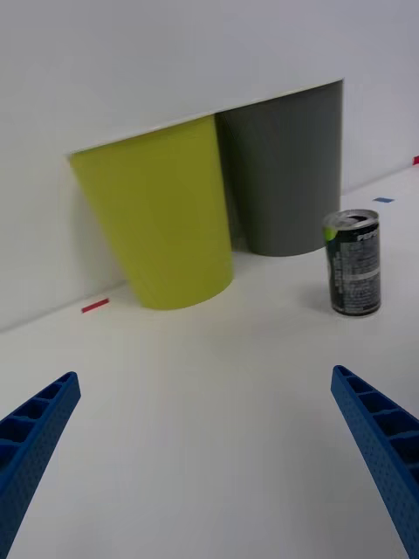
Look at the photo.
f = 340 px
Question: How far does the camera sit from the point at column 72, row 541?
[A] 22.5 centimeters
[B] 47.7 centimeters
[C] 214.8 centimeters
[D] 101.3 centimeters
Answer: [A] 22.5 centimeters

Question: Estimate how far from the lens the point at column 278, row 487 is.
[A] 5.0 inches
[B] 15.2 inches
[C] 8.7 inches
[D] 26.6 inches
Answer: [C] 8.7 inches

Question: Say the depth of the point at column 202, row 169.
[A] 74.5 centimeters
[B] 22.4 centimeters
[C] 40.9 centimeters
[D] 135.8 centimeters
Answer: [C] 40.9 centimeters

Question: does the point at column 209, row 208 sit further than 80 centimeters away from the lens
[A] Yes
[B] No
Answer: [B] No

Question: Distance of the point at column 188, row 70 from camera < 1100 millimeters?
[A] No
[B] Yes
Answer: [B] Yes

